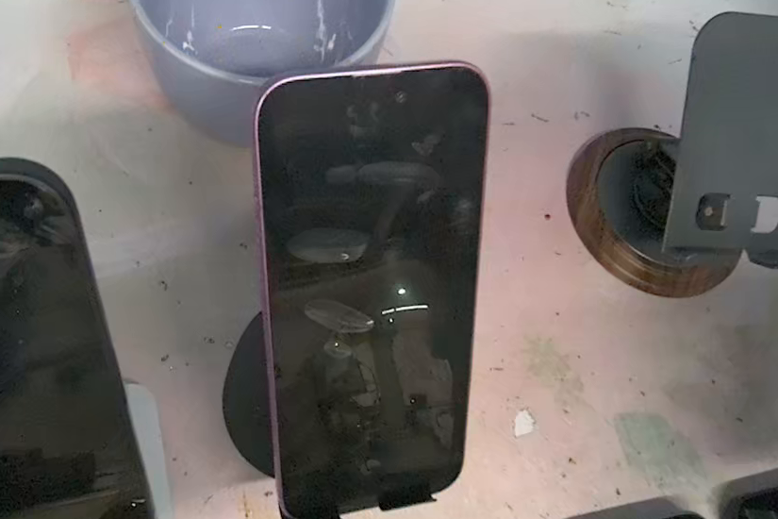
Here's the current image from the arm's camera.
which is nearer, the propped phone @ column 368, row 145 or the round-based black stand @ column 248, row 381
The propped phone
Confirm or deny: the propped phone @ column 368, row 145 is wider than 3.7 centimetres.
Yep
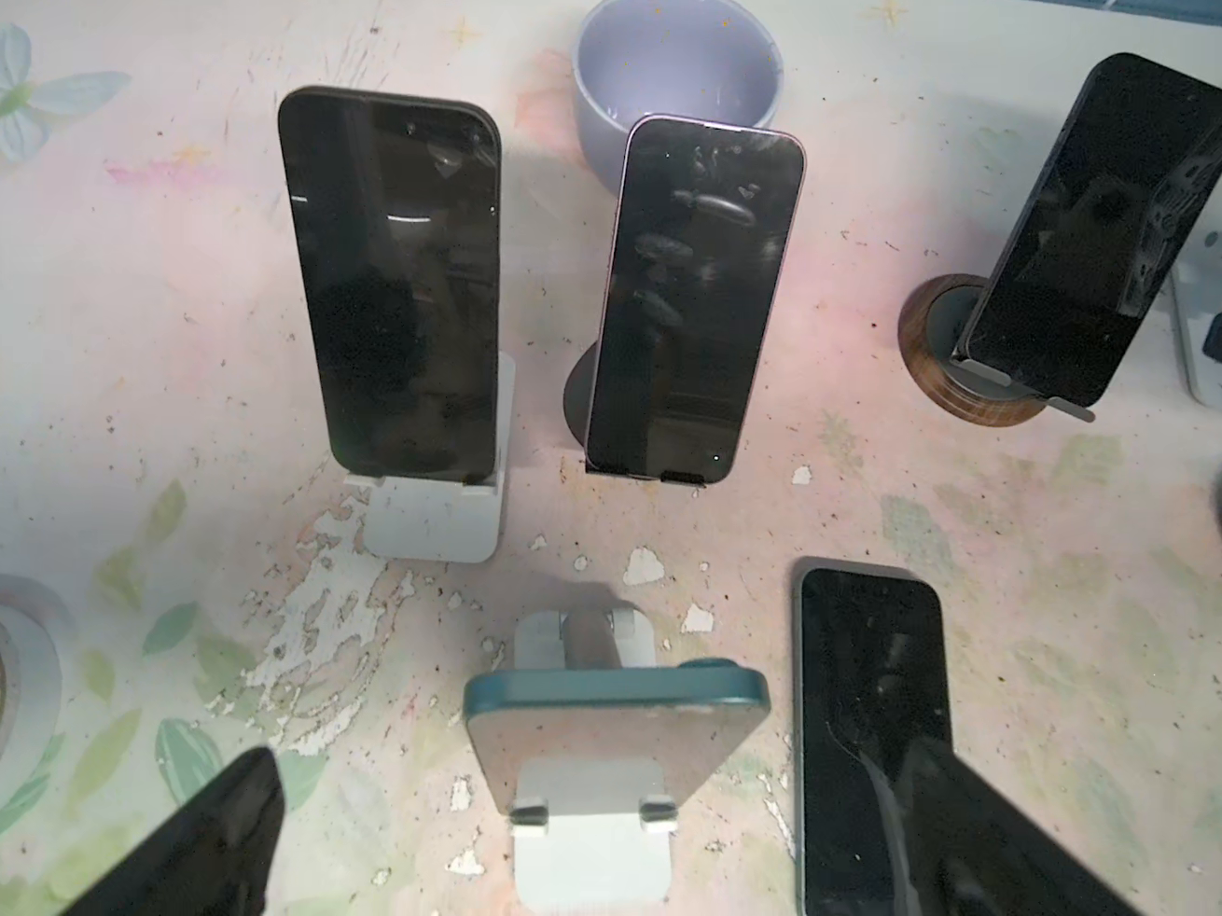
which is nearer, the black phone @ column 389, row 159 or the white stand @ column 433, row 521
The black phone
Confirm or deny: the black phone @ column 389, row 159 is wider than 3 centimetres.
Yep
